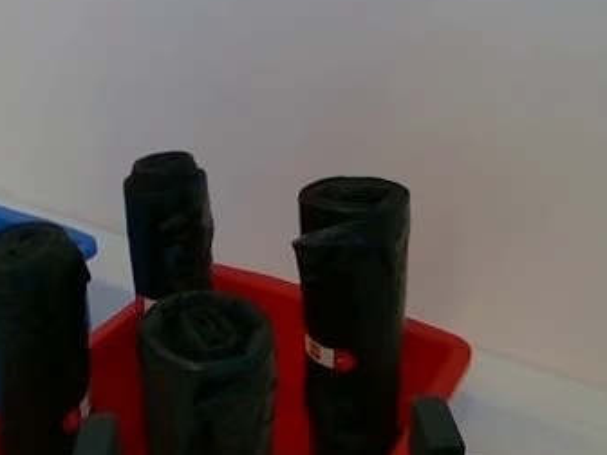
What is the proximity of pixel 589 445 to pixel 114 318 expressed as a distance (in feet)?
0.884

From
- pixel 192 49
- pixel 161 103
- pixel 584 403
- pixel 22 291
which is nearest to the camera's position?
pixel 22 291

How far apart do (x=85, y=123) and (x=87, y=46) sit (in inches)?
2.66

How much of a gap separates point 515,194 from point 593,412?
135 millimetres

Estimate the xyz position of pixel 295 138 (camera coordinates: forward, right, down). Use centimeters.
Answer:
(48.3, -0.6, -6.1)

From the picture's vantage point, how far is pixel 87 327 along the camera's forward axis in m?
0.275

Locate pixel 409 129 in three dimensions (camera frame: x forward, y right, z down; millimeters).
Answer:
(440, 64, -61)

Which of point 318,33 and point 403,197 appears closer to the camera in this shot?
point 403,197

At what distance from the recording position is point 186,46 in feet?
1.627

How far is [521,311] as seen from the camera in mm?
455

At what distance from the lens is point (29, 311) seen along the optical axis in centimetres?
24.9

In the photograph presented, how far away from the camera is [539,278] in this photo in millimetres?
440

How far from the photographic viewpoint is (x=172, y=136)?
0.537 meters

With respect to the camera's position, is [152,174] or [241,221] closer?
[152,174]

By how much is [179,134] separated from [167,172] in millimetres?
207

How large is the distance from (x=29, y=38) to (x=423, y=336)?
40.5 centimetres

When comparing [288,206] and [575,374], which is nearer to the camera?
[575,374]

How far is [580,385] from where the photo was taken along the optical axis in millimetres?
452

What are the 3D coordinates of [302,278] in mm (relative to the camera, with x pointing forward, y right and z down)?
(310, -1, 22)

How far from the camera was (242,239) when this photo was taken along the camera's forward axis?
545 millimetres

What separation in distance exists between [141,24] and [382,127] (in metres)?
0.196

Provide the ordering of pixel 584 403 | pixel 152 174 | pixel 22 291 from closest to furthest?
1. pixel 22 291
2. pixel 152 174
3. pixel 584 403

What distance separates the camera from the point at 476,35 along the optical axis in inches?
15.63
